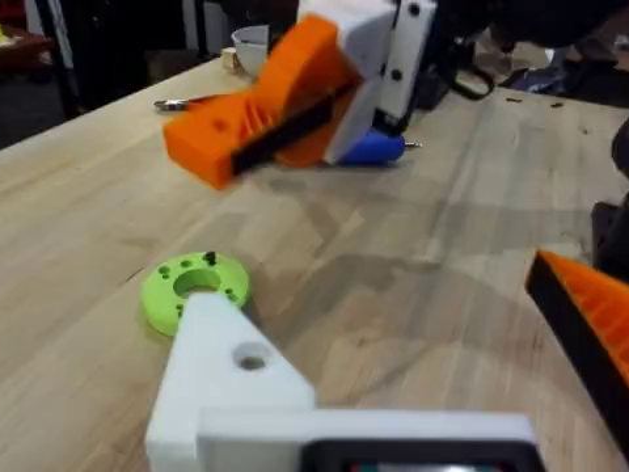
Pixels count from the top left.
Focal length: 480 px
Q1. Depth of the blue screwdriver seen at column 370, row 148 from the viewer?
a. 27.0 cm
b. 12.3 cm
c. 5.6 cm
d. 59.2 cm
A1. d

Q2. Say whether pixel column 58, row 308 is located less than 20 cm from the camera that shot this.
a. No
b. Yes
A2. a

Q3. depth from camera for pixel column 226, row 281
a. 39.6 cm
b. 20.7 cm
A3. a

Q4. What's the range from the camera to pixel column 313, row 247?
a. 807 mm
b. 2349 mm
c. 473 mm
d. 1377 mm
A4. c

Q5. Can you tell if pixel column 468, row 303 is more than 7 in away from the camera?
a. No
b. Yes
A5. b

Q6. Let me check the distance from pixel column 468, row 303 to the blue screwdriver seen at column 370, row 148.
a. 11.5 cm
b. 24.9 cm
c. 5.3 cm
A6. b

